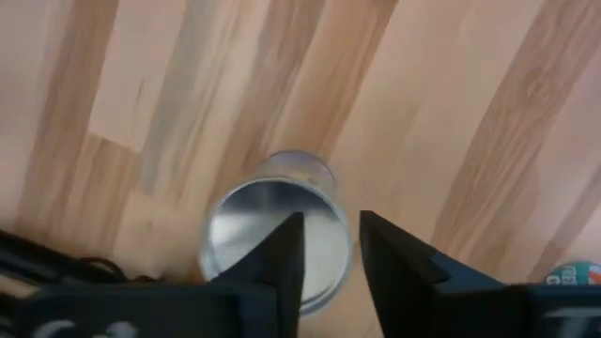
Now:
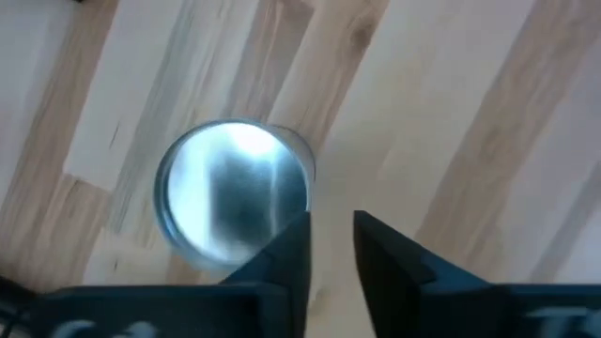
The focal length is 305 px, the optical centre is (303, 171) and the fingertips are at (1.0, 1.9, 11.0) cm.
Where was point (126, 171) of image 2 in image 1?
[153, 131]
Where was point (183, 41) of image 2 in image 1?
out of view
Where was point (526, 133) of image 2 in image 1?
[566, 73]
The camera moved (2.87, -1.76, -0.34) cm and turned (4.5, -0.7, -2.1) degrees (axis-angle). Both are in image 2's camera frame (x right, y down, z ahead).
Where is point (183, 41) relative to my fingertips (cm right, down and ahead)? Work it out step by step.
Same point in image 1: out of view, so can't triangulate
Estimated depth ~ 21.8 cm
Right of the camera ~ -8.7 cm
Down from the camera ~ -9.4 cm
Offset = (right, down, depth) - fingertips = (-8.7, -9.4, 21.8) - (1.0, 1.9, 11.0) = (-9.7, -11.3, 10.8) cm
If I closed now, would that point be between the fingertips? no
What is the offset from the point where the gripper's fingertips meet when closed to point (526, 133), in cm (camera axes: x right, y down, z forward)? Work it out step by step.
Same point in image 1: (566, 73)
Lens distortion: small
Without the rotation = (566, 73) rotated by (-4.5, 0.7, 2.1) degrees = (570, 108)
Disparity in x = 570 - 526 = 44 px
Pixels from centre = 570 - 303 = 267 px
Depth = (focal length * move right - pixels from centre * move ahead) / disparity = (305 * 2.87 - 267 * (-0.34)) / 44 = (875.35 - (-90.78)) / 44 = 966.13 / 44 = 22.0 cm
Right of the camera ~ 16.3 cm
Down from the camera ~ -2.8 cm
Offset = (right, down, depth) - fingertips = (16.3, -2.8, 22.0) - (1.0, 1.9, 11.0) = (15.3, -4.7, 11.0) cm
If I closed now, would that point be between the fingertips? no
